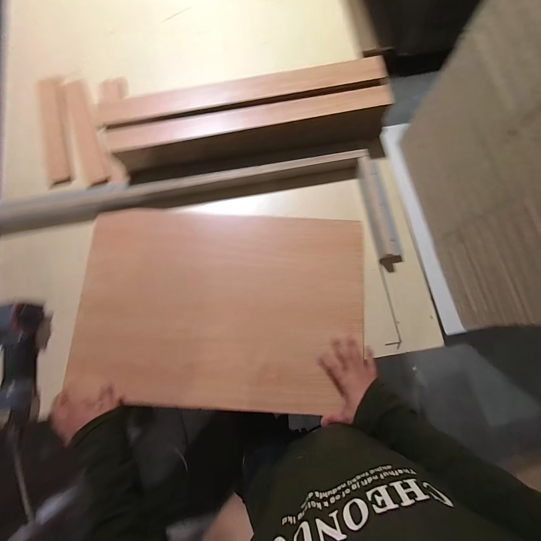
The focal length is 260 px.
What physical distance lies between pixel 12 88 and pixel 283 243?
789mm

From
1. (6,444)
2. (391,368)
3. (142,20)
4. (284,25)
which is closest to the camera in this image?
(6,444)

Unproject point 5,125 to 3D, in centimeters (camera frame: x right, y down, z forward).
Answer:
(-65.0, -35.6, 64.7)

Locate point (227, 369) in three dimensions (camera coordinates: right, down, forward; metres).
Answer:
(-0.085, 0.197, 0.523)

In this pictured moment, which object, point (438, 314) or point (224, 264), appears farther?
point (438, 314)

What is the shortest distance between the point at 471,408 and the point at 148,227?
1.612m

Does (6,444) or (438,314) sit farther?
(438,314)

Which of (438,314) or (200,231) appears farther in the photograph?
(438,314)

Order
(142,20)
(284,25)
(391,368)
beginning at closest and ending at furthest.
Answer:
(142,20)
(284,25)
(391,368)

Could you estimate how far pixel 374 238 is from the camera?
574mm

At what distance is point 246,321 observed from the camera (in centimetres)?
54.7

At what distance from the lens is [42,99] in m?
0.651

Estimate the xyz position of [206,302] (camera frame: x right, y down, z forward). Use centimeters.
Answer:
(-13.4, 6.7, 54.8)

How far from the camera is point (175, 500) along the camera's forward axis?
3.476 ft

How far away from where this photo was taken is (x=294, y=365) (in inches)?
20.72

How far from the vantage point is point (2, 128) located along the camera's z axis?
0.643m

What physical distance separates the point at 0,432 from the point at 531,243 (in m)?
1.419

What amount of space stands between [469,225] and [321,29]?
0.871m

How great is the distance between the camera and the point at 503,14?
0.744m

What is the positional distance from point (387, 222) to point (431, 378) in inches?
43.36

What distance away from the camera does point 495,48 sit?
78.4 cm

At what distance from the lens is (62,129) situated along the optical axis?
62.8cm

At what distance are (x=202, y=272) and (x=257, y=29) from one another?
0.717 meters
